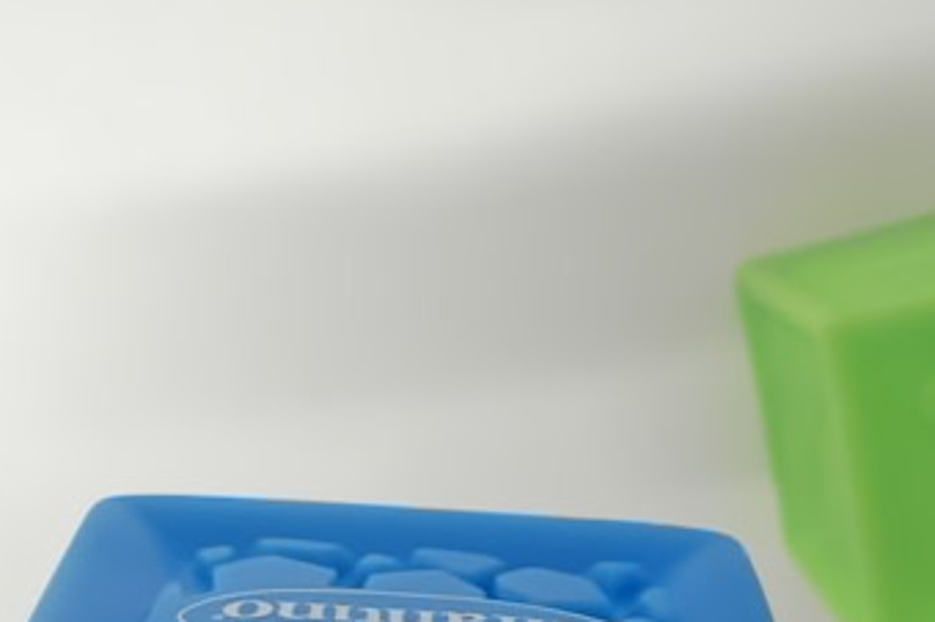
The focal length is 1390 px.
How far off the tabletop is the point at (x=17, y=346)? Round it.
0 cm
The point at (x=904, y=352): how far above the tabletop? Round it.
5 cm
